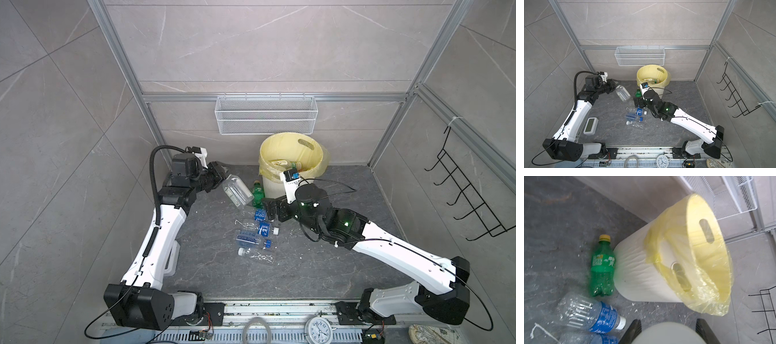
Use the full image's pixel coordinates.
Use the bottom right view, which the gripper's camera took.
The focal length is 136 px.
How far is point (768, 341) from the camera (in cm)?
64.6
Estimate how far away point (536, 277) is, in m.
0.290
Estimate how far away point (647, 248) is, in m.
0.309
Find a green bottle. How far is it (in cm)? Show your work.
Pixel: (602, 265)
Opposite edges: (601, 296), (604, 234)
Apparent size = √((604 - 601)² + (296 - 234)²) = 62 px
True size ≈ 16.1 cm
Distance from the camera = focal length × true size / apparent size = 136 × 16.1 / 62 = 35.3 cm
